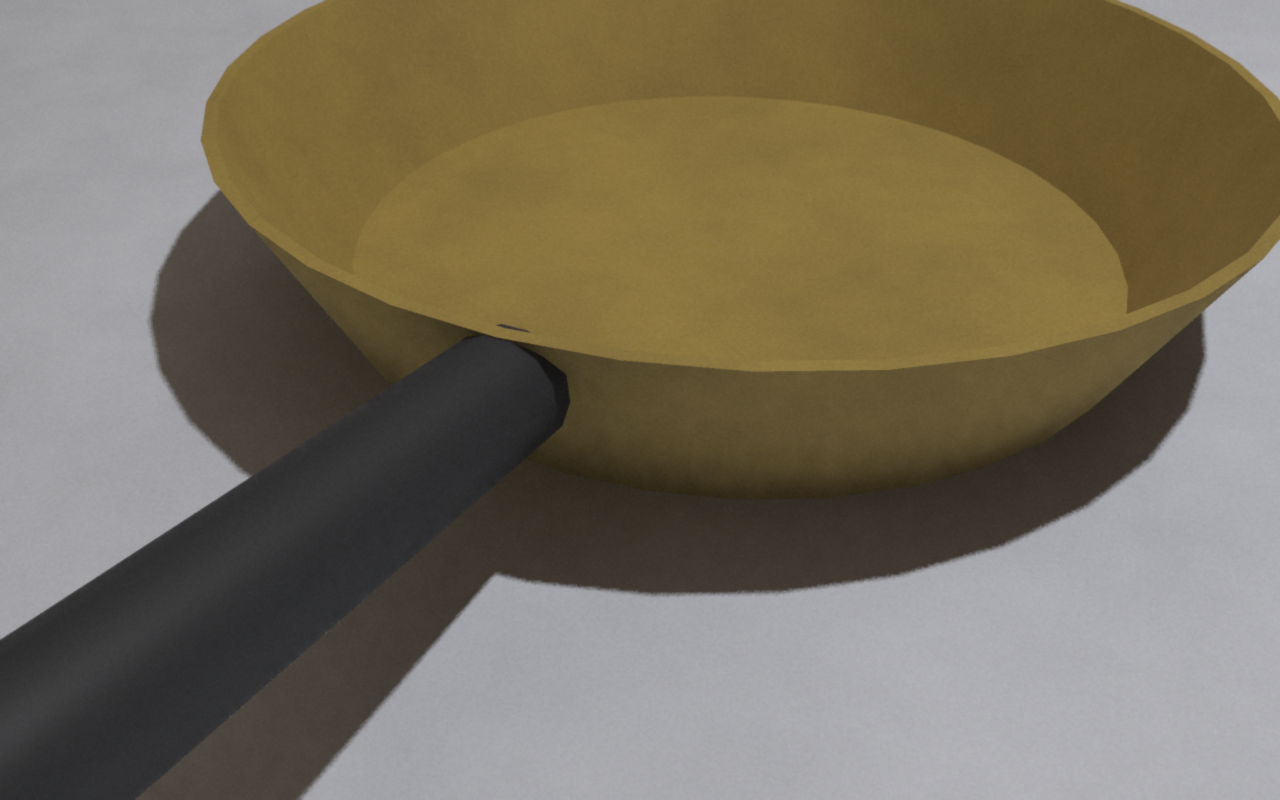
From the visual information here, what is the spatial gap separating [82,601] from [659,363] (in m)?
0.095

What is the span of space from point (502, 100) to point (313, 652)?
0.688 ft

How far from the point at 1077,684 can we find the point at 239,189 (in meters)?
0.180

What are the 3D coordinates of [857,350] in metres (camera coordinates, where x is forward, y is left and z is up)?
(0.287, -0.047, 0.011)

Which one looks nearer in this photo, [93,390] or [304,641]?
[304,641]

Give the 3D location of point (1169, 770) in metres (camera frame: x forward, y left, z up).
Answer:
(0.199, -0.079, -0.056)

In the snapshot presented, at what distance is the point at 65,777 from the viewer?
0.125 meters

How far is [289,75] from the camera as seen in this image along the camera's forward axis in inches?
12.84

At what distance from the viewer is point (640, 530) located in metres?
0.244

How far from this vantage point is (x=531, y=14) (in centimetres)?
38.8

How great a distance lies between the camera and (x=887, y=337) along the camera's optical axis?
0.956 ft

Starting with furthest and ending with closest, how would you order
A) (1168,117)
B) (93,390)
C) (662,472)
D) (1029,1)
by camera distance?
1. (1029,1)
2. (1168,117)
3. (93,390)
4. (662,472)

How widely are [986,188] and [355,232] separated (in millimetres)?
165

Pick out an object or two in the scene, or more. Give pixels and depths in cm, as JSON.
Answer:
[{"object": "pan", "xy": [665, 244], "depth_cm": 32.6}]

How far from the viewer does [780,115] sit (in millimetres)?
392

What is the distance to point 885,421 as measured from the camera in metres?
0.224

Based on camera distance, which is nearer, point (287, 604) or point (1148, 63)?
point (287, 604)

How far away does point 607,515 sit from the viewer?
0.247 m
